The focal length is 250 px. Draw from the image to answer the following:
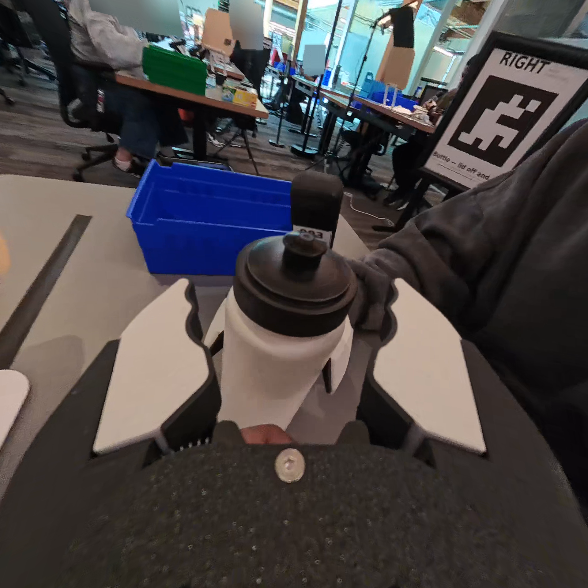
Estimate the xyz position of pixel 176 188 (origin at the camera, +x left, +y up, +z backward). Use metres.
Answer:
(0.230, 0.207, -0.485)

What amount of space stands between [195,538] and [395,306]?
0.089 m

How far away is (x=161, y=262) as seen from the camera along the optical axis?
0.374m

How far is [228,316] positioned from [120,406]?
75 millimetres

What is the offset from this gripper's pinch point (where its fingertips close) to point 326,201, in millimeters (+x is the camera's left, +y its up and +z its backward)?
(-28, 68, -66)

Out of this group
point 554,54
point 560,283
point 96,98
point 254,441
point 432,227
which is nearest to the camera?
point 254,441

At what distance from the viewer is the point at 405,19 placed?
1.713 m

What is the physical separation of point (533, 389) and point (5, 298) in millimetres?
730

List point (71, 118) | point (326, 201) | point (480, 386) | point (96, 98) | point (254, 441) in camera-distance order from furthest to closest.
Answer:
1. point (71, 118)
2. point (96, 98)
3. point (326, 201)
4. point (254, 441)
5. point (480, 386)

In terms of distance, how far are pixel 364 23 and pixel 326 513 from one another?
23.750 ft

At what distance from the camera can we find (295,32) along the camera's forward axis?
4.873m

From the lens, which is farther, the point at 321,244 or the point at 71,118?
the point at 71,118

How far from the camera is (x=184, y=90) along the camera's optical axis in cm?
128.3

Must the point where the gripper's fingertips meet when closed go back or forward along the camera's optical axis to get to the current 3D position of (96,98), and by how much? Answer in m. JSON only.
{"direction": "forward", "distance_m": 1.296}

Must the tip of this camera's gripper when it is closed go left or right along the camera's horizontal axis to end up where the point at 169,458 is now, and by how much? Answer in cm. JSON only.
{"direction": "left", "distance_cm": 2.4}

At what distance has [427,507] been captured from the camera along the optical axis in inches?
1.71

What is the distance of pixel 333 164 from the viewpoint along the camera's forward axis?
3.428 metres

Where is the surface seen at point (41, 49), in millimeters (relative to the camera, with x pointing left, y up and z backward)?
(3561, 3444, -3479)

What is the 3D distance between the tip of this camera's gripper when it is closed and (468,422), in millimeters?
103

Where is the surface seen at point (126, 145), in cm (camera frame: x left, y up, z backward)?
(104.3, 92.3, -153.7)

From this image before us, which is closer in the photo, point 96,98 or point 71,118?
point 96,98

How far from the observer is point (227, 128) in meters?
3.230

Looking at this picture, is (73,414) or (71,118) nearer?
(73,414)

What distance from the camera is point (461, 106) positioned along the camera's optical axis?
636mm

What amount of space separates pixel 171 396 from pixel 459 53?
20.586 ft

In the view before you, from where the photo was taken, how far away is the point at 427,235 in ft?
1.574

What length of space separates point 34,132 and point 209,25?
5.558ft
